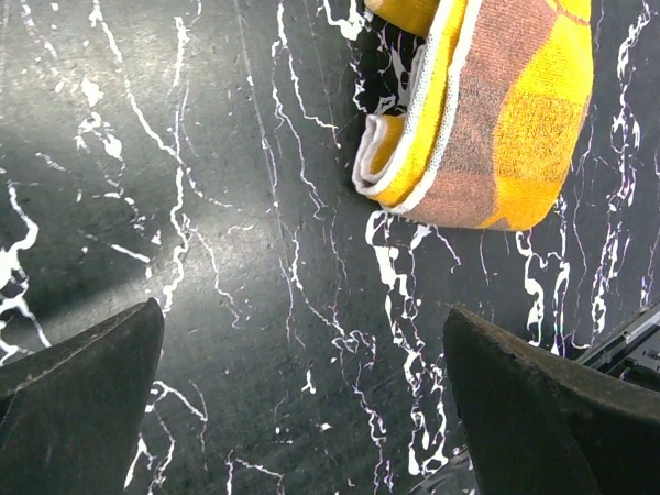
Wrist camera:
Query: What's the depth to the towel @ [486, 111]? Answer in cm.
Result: about 24.8 cm
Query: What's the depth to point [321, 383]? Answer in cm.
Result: about 27.7 cm
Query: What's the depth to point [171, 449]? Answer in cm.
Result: about 22.7 cm
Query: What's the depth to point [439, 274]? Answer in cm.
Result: about 32.0 cm
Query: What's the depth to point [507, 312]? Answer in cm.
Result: about 37.6 cm
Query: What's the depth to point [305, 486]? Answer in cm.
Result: about 28.4 cm
